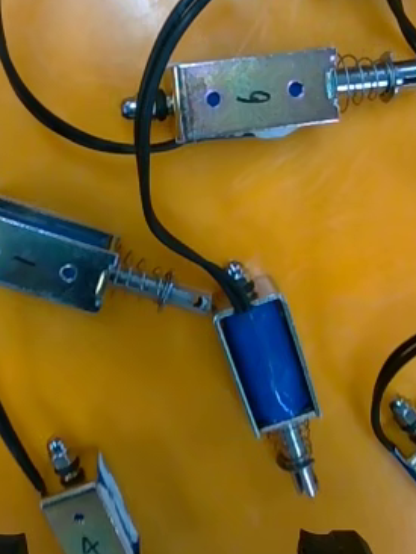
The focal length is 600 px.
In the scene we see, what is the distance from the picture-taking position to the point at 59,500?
0.13m

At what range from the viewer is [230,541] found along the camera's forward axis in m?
0.15

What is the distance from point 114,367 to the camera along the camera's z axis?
0.445 ft

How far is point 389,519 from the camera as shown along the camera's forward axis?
15.5 cm

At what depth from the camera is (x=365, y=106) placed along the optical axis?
127 mm

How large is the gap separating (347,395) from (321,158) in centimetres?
5.7

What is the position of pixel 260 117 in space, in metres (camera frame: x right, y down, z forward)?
(0.009, -0.029, 0.108)

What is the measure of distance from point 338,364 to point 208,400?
3.2 centimetres

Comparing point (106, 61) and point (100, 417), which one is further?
point (100, 417)

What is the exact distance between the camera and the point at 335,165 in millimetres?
130

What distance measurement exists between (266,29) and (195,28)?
1.4 cm

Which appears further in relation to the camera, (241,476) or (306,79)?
(241,476)

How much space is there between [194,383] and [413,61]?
8.2cm

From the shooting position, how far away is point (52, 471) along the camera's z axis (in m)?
0.14

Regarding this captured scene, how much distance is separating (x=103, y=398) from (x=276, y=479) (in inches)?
1.87

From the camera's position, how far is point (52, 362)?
13.4cm

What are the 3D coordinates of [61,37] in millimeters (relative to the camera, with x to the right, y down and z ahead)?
(-29, -48, 116)

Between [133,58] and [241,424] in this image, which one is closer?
[133,58]

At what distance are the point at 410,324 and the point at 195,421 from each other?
0.06m

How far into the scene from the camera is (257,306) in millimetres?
122

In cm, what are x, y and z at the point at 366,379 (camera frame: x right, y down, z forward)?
(3.7, 2.4, 14.4)
